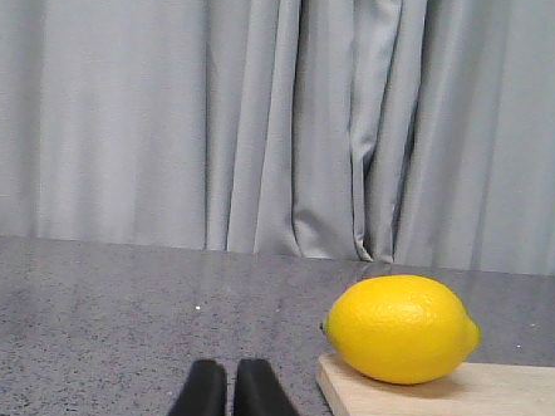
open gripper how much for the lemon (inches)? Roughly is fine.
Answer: 3 inches
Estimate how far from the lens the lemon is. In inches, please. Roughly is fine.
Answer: 14 inches
